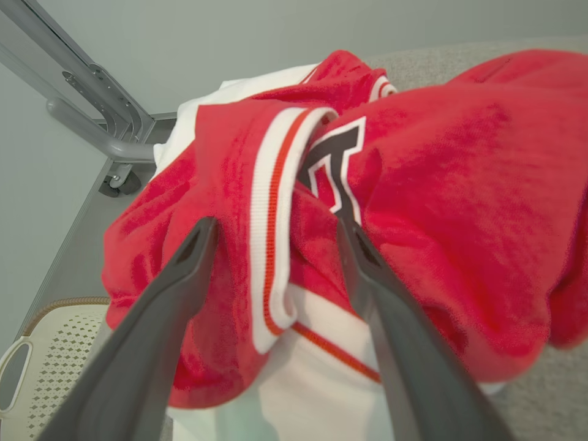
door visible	Nope
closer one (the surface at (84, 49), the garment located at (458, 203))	The garment located at (458, 203)
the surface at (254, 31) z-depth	47.7 cm
